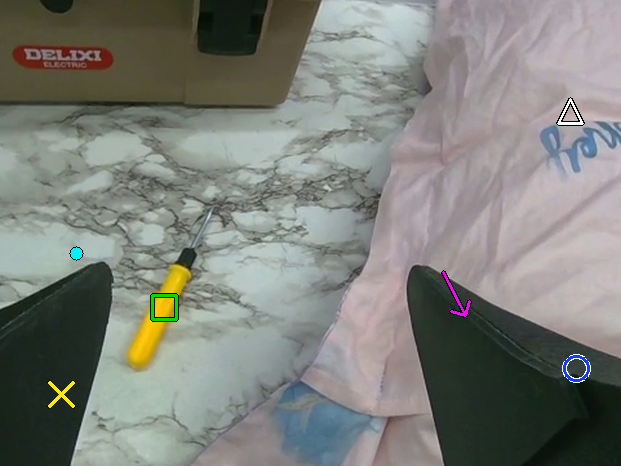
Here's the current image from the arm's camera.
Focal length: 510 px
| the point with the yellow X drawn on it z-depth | 11.3cm. |
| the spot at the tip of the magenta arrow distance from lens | 10.6cm. |
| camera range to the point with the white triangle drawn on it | 34.1cm. |
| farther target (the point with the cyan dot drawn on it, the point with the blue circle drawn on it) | The point with the cyan dot drawn on it. |
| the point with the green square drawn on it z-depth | 37.3cm. |
